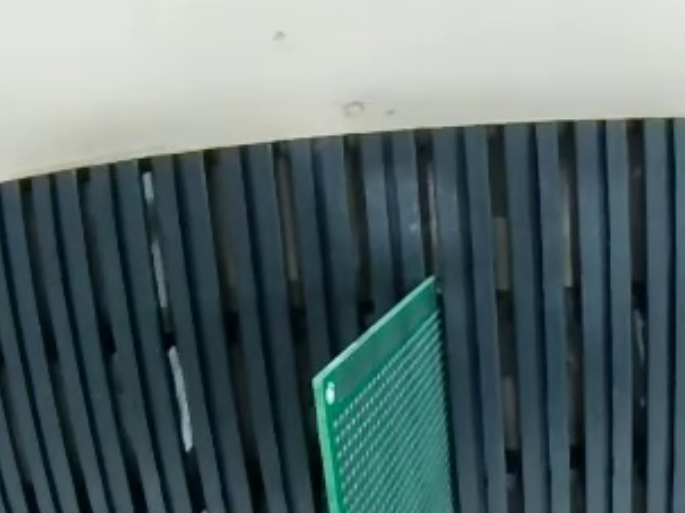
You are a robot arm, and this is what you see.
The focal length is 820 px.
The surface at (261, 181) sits 18.4 cm from the camera.
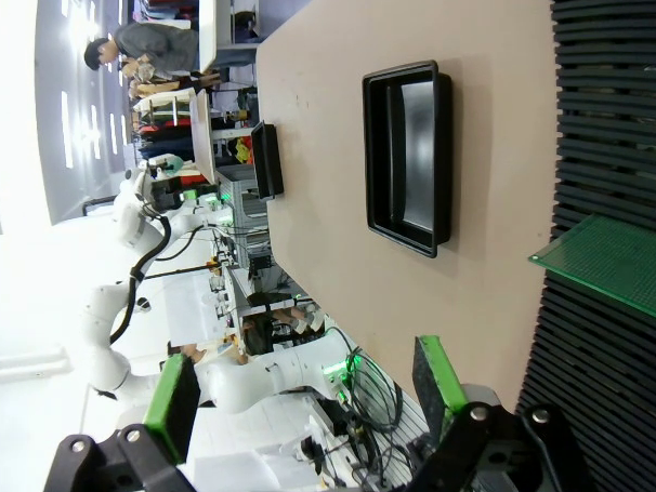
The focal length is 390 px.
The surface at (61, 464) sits 7.3 cm from the camera.
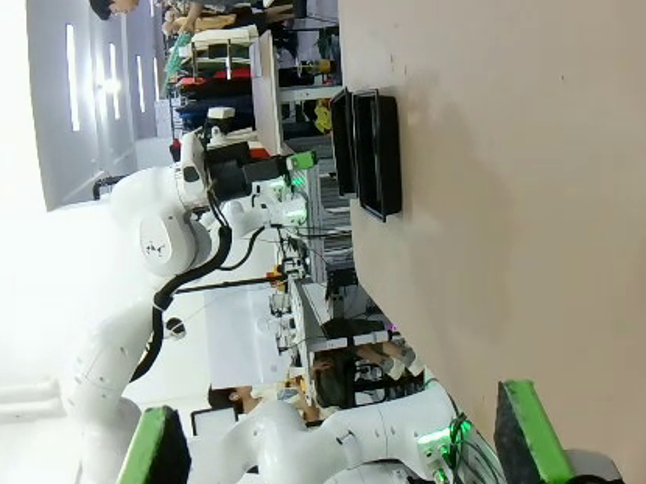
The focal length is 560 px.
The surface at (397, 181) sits 79.8 cm from the camera.
